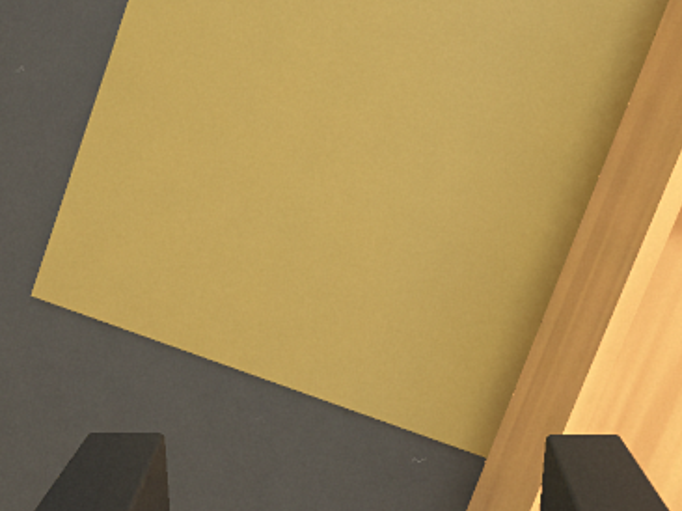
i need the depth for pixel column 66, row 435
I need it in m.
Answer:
That's 0.182 m.
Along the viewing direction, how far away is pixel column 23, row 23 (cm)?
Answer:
Close to 15.6 cm.
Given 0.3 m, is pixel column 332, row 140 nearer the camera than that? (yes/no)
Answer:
yes
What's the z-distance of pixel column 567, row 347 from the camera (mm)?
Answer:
Maybe 155 mm.
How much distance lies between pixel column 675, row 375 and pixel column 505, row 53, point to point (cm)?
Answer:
approx 7.8 cm
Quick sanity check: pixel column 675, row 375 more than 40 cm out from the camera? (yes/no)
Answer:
no
